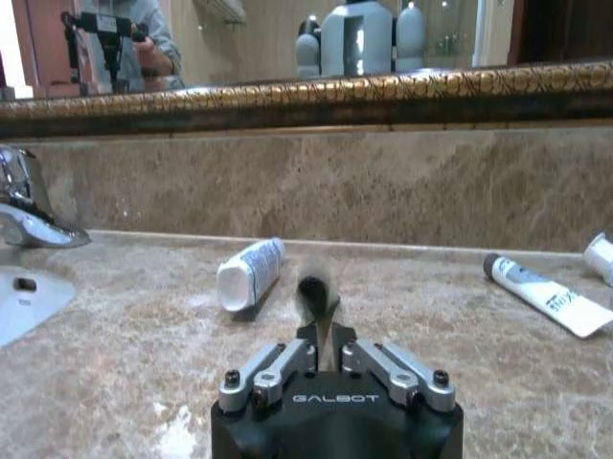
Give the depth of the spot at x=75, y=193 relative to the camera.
around 565 millimeters
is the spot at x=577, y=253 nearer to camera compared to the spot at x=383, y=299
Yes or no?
no
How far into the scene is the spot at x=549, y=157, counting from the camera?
around 392 millimeters
